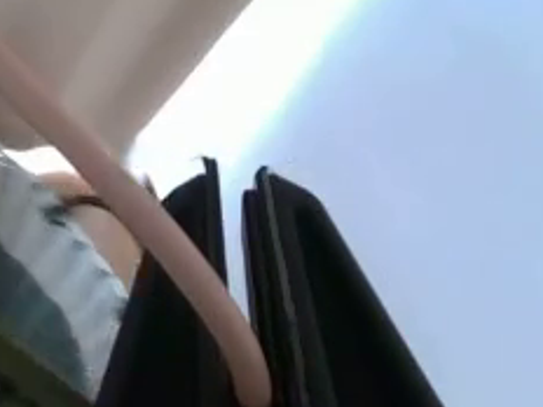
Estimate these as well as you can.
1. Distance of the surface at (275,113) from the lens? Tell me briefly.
About 120.8 cm from the camera.
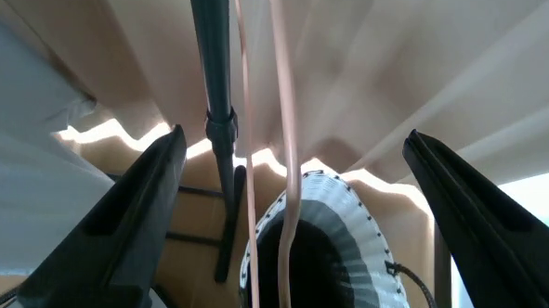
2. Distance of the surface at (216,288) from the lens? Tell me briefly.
About 101.2 cm from the camera.
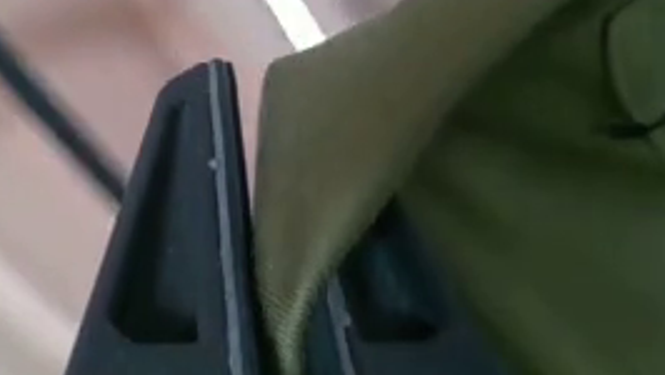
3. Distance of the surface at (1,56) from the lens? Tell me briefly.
About 43.7 cm from the camera.
